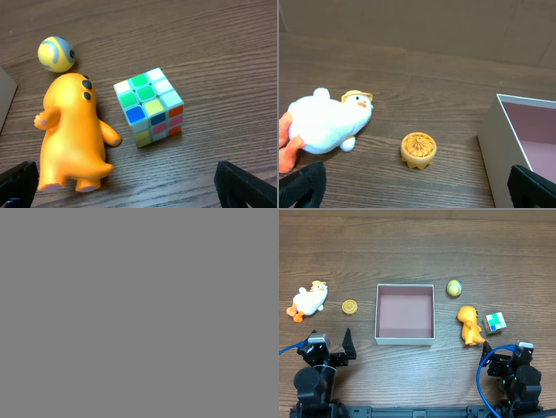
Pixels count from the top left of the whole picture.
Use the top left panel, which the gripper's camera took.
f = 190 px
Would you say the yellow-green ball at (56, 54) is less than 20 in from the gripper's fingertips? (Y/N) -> Y
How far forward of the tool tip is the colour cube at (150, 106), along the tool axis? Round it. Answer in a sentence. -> The forward offset of the colour cube at (150, 106) from the gripper's fingertips along the gripper's pointing direction is 9 cm.
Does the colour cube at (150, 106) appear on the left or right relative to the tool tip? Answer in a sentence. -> The colour cube at (150, 106) is positioned to the gripper's right.
